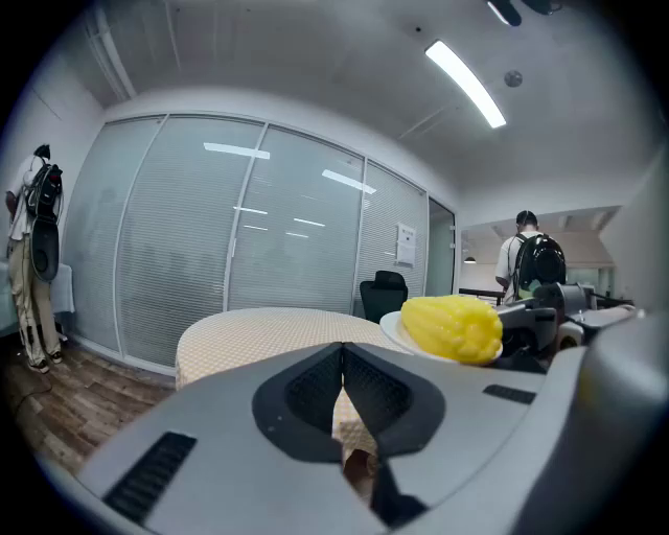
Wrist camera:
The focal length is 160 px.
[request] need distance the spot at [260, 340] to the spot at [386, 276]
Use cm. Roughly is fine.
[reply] About 114 centimeters.
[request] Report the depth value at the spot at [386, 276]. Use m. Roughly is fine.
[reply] Somewhere near 1.39 meters.
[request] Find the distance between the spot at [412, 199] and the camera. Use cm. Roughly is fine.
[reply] It's about 184 centimeters away.
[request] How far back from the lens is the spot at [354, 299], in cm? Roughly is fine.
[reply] The camera is 148 centimeters from the spot at [354, 299].
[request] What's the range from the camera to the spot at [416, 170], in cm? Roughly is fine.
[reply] Somewhere near 190 centimeters.
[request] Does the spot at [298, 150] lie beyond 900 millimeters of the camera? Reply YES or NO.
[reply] YES
